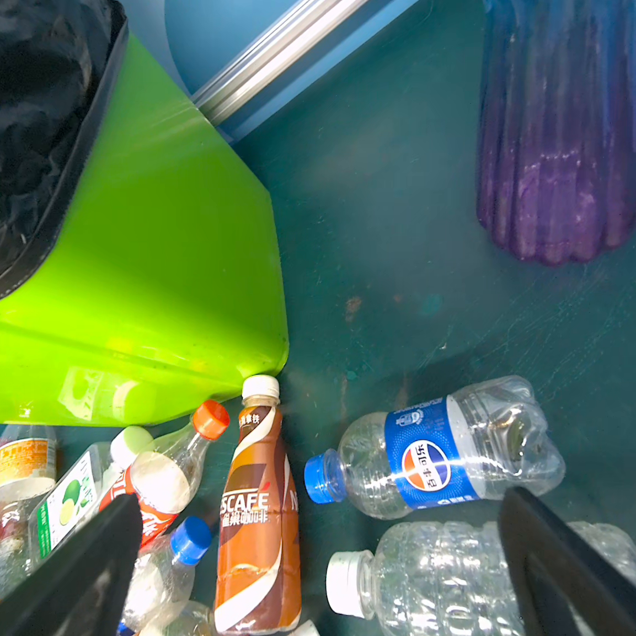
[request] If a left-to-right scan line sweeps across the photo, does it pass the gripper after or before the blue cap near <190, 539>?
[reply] After
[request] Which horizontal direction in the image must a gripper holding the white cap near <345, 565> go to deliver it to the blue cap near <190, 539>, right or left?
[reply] Left
